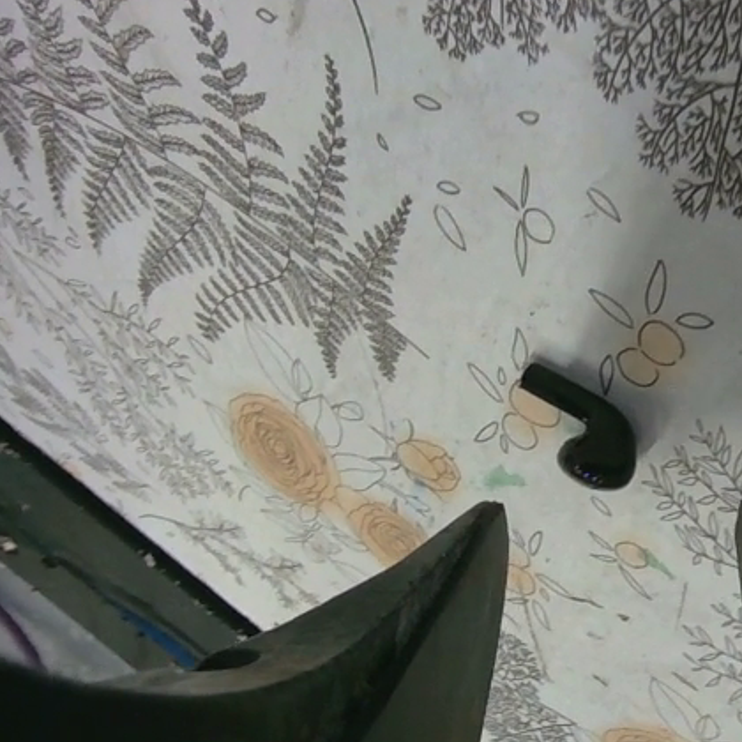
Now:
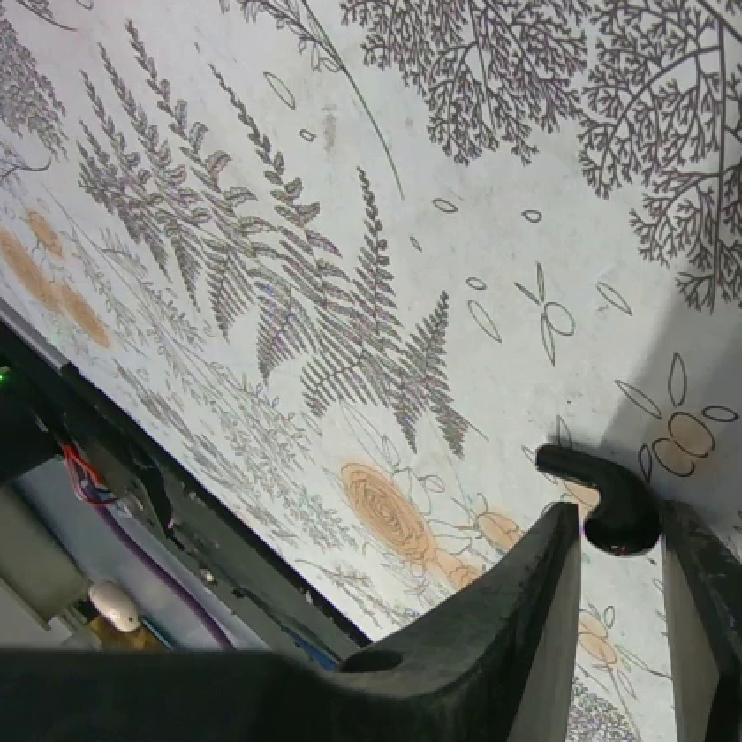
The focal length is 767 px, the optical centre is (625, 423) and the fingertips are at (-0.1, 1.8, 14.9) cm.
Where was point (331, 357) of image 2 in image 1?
[244, 271]
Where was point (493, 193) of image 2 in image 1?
[488, 92]
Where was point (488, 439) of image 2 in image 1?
[429, 356]
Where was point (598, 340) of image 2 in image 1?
[577, 247]
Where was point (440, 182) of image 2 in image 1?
[427, 77]
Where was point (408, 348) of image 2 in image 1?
[349, 259]
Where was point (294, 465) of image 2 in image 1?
[163, 400]
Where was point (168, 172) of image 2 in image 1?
[55, 46]
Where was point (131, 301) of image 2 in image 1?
out of view
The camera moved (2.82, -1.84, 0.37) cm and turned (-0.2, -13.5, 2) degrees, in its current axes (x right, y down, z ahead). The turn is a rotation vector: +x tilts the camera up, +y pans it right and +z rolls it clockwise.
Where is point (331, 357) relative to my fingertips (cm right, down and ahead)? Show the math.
Same point in image 1: (244, 271)
Lens distortion: small
Without the rotation = (244, 271) rotated by (0.2, 13.5, -2) degrees = (444, 290)
Shift in x = 444 - 331 = 113 px
Pixels from centre = 444 - 625 = -181 px
Depth = (focal length * move right - pixels from centre * move ahead) / shift = (767 * 2.82 - (-181) * 0.37) / 113 = (2162.94 - (-66.97)) / 113 = 2229.91 / 113 = 19.7 cm
Right of the camera = (x - centre x) * depth / focal length = (331 - 625) * 19.7 / 767 = -7.6 cm
Down from the camera = (y - centre y) * depth / focal length = (357 - 423) * 19.7 / 767 = -1.7 cm
From the fingertips = (right, down, depth) - fingertips = (-7.6, -1.7, 19.7) - (-0.1, 1.8, 14.9) = (-7.5, -3.5, 4.8) cm
Between the fingers? no
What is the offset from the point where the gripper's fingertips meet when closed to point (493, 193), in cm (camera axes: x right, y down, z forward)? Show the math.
Same point in image 1: (488, 92)
Lens distortion: small
Without the rotation = (488, 92) rotated by (0.2, 13.5, -2) degrees = (659, 96)
Shift in x = 659 - 493 = 166 px
Pixels from centre = 659 - 625 = 34 px
Depth = (focal length * move right - pixels from centre * move ahead) / shift = (767 * 2.82 - 34 * 0.37) / 166 = (2162.94 - 12.58) / 166 = 2150.36 / 166 = 13.0 cm
Right of the camera = (x - centre x) * depth / focal length = (493 - 625) * 13.0 / 767 = -2.2 cm
Down from the camera = (y - centre y) * depth / focal length = (193 - 423) * 13.0 / 767 = -3.9 cm
From the fingertips = (right, down, depth) - fingertips = (-2.2, -3.9, 13.0) - (-0.1, 1.8, 14.9) = (-2.1, -5.7, -1.9) cm
Between the fingers? no
